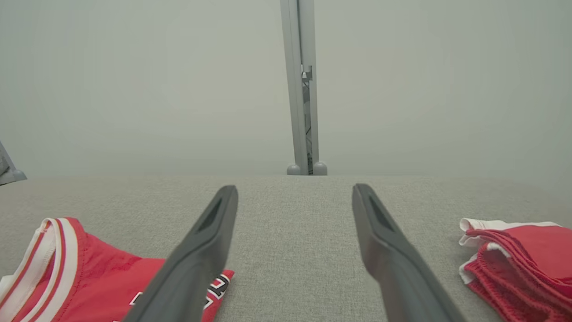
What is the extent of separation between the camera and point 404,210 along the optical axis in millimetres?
379

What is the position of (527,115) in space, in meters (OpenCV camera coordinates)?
(0.573, -0.109, 0.655)

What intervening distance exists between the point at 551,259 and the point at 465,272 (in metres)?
0.071

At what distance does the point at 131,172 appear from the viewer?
2.973 feet

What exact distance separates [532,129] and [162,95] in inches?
37.05

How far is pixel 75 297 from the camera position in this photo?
0.247 metres

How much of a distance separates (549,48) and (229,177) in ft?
2.388

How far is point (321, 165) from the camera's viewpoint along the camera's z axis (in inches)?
31.75

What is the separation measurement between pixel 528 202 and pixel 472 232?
0.188 metres

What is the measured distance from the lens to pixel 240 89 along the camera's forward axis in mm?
742

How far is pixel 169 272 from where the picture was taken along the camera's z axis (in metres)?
0.070

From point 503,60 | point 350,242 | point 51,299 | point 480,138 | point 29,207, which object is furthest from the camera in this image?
point 480,138

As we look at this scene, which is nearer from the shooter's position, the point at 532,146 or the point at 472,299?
the point at 472,299

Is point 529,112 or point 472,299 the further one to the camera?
point 529,112

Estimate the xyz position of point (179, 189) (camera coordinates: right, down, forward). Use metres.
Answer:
(-0.179, 0.048, 0.486)

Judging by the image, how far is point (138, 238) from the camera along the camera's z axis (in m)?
0.365

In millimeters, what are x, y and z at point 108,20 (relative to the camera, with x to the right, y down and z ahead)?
(-444, -353, 720)

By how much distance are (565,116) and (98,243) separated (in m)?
0.939

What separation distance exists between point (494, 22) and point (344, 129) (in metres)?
0.391

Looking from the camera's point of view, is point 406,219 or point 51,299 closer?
point 51,299

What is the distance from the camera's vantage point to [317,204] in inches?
15.89

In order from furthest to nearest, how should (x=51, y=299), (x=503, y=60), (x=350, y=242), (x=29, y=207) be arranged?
(x=503, y=60) > (x=29, y=207) > (x=350, y=242) > (x=51, y=299)

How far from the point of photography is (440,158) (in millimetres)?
736
